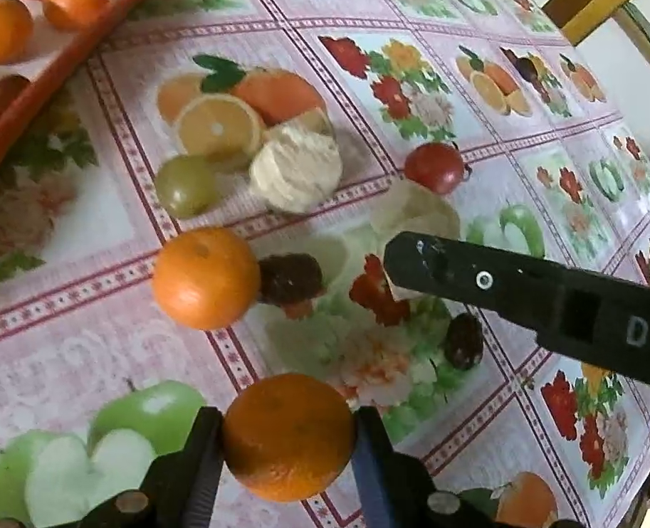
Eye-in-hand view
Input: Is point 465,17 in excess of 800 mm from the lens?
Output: nope
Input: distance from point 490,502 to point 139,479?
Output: approx. 151 mm
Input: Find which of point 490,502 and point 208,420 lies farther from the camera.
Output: point 490,502
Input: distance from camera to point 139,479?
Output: approx. 119 mm
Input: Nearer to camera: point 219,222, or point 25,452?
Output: point 25,452
